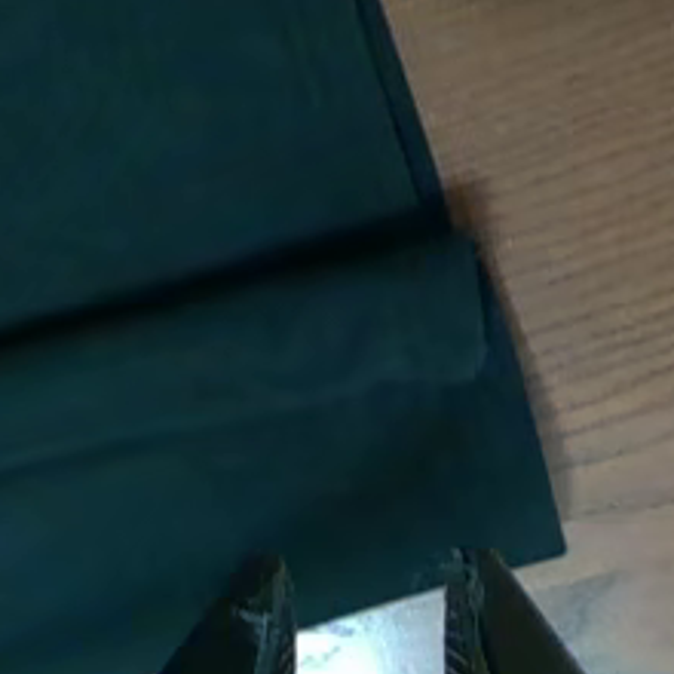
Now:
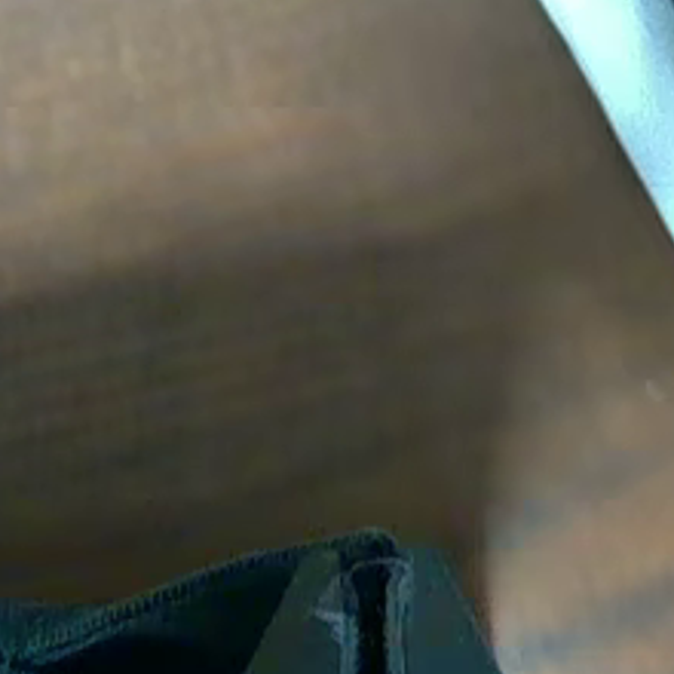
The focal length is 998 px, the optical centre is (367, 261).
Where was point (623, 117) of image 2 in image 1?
out of view
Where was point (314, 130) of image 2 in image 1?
out of view
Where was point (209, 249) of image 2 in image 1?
out of view
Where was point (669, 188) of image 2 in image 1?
out of view
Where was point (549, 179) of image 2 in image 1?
out of view
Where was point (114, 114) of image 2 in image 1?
out of view
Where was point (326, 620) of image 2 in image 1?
on the gripper
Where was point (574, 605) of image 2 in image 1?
out of view
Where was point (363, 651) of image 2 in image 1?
on the gripper
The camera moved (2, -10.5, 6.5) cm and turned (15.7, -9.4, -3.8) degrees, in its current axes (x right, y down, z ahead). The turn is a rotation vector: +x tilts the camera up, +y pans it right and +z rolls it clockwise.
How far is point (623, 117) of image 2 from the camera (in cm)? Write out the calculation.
In image 1: out of view, so can't triangulate
Estimated depth ≈ 21.6 cm
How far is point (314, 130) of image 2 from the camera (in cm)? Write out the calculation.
In image 1: out of view, so can't triangulate
Estimated depth ≈ 23.2 cm
